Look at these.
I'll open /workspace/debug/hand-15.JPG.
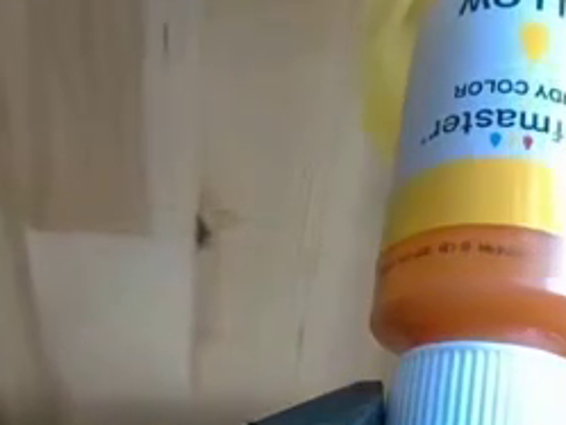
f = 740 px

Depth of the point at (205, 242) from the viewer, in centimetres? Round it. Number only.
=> 22
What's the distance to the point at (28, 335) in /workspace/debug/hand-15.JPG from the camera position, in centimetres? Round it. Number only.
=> 24
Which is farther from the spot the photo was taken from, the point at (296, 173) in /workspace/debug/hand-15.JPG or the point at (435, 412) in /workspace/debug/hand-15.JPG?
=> point at (296, 173) in /workspace/debug/hand-15.JPG
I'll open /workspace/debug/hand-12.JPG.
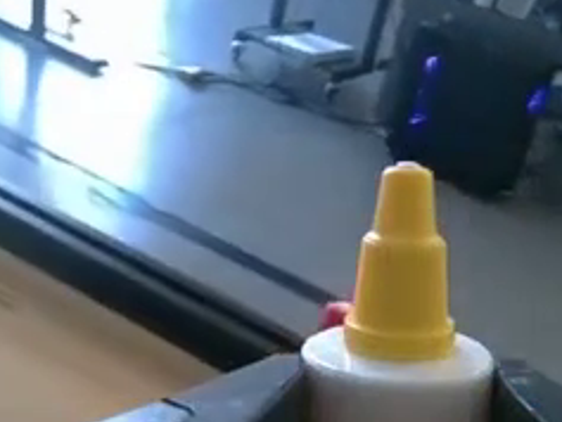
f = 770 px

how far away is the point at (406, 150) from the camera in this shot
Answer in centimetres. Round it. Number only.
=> 284
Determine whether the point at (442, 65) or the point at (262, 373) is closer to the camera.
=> point at (262, 373)
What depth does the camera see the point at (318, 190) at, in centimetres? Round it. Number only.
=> 248
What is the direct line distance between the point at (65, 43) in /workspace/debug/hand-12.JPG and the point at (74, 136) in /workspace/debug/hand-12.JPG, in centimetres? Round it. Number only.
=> 84
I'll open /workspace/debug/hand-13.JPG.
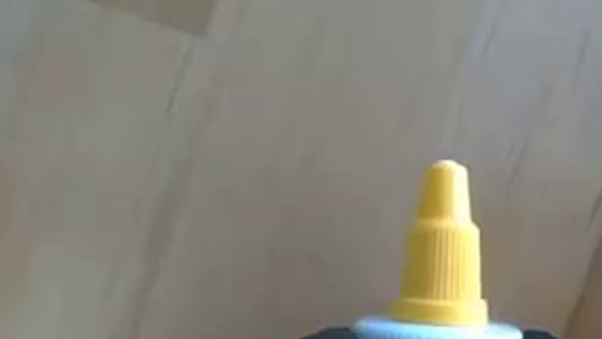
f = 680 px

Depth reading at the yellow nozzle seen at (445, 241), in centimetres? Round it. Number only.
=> 10
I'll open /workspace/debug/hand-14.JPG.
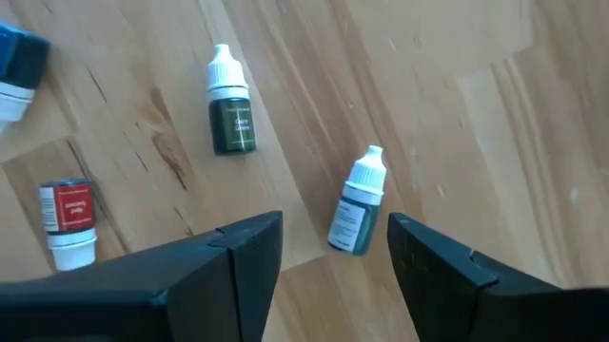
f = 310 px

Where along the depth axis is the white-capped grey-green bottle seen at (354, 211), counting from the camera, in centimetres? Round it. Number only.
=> 13
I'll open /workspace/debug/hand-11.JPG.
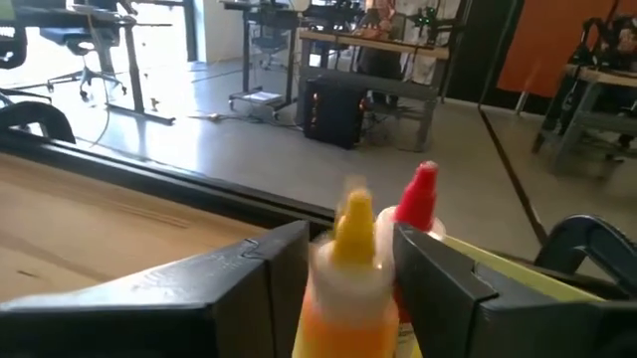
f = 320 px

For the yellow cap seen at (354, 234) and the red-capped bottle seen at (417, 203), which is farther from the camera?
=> red-capped bottle
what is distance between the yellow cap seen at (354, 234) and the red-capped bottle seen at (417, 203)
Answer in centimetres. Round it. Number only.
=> 3
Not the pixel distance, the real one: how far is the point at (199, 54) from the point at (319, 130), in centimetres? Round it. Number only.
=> 291
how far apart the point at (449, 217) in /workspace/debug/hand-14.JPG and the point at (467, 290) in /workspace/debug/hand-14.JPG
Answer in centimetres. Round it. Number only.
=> 9
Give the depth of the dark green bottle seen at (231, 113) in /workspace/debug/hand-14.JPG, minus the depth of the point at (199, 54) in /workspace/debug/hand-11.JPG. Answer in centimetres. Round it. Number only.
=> -450
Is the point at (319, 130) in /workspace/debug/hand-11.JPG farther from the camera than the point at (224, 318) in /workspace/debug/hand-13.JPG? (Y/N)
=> Y
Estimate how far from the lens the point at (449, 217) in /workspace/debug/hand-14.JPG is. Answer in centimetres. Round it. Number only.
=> 15
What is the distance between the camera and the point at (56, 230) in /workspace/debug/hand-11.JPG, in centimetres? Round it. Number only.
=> 25
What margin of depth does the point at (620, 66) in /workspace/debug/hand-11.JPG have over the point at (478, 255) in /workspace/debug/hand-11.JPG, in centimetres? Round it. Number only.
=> 236
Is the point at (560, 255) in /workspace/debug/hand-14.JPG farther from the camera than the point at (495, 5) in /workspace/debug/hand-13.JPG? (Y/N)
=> Y
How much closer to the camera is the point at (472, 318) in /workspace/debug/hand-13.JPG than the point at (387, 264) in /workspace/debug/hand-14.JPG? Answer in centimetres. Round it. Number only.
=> 5
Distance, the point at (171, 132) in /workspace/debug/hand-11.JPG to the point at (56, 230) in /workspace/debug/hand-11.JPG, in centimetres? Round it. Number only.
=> 256
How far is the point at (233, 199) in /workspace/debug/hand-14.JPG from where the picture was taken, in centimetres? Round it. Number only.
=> 15
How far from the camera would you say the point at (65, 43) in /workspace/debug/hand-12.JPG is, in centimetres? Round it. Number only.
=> 316
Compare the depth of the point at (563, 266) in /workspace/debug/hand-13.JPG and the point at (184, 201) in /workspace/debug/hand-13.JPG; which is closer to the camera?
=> point at (563, 266) in /workspace/debug/hand-13.JPG
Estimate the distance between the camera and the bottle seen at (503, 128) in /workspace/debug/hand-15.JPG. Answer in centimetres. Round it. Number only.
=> 10
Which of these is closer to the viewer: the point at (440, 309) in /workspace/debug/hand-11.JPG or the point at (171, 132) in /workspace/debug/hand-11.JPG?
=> point at (440, 309) in /workspace/debug/hand-11.JPG
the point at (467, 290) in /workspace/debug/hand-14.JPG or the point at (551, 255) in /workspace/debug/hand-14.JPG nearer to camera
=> point at (467, 290) in /workspace/debug/hand-14.JPG
